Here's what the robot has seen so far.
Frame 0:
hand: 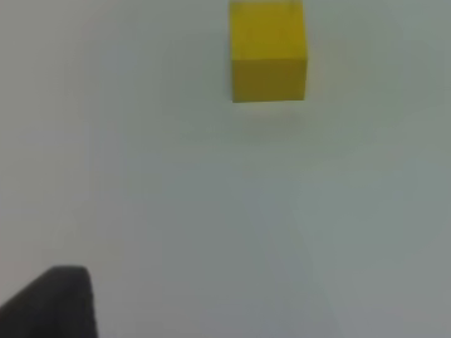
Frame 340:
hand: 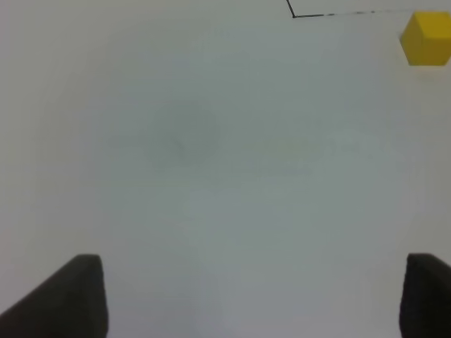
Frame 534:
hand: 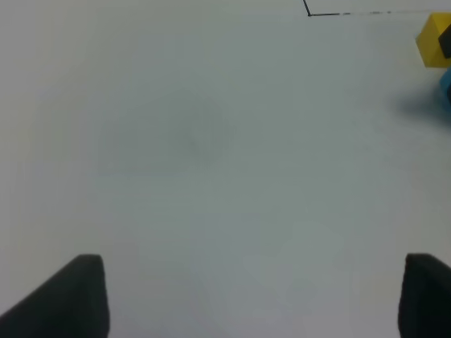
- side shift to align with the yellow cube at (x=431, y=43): 186 mm right
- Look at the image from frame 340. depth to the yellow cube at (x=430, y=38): 480 mm
